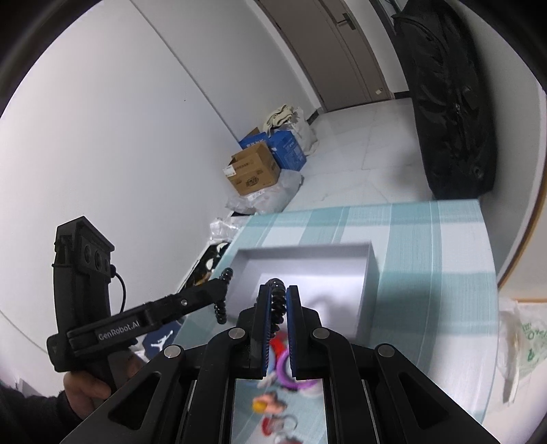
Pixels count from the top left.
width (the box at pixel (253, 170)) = 291 millimeters
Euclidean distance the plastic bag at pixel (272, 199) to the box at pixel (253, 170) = 204 millimeters
